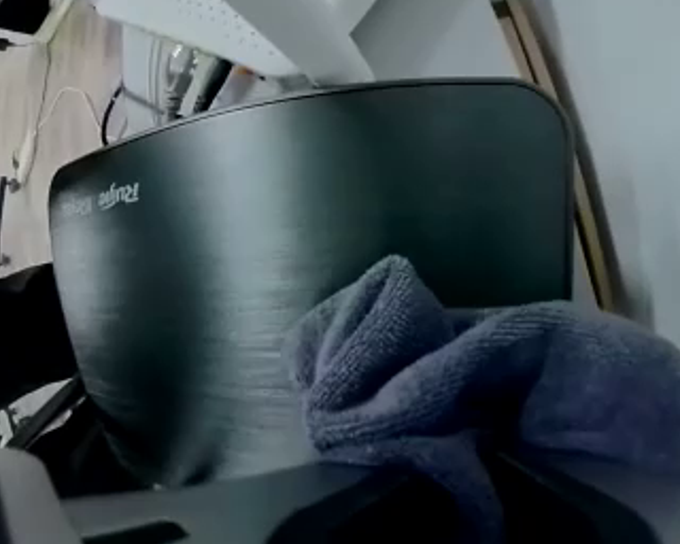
Input: Estimate depth: pixel (x=613, y=56). (Unit: centimetres) A rough figure will do. Answer in JSON.
Output: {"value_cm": 9}
Input: Which sits closer to the camera, pixel (x=355, y=364) or pixel (x=436, y=58), in this frame? Answer in JSON.
Output: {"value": "pixel (x=355, y=364)"}
Input: delta depth pixel (x=615, y=130) vs pixel (x=489, y=94) in centimetres? A rough figure will do. Answer in JSON.
Output: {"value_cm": 3}
Input: So is pixel (x=379, y=309) further from the camera than 6 cm, would you say? Answer in JSON.
Output: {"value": true}
Input: What distance is pixel (x=434, y=468) from the camera at in centimetres? A rough figure will do. Answer in JSON.
Output: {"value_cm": 8}
